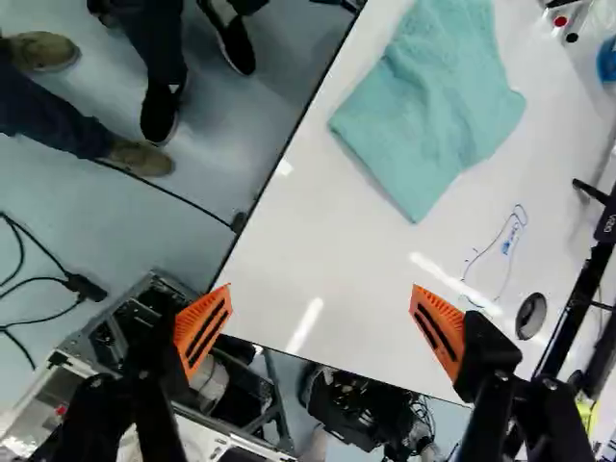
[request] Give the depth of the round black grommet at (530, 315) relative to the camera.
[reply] 39.1 cm
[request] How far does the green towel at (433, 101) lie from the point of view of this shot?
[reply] 23.6 cm
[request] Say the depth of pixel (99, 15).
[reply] 68.4 cm
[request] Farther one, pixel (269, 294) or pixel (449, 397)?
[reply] pixel (449, 397)
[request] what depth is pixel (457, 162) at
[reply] 27.4 cm
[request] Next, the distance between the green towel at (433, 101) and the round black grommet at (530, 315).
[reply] 40.1 cm
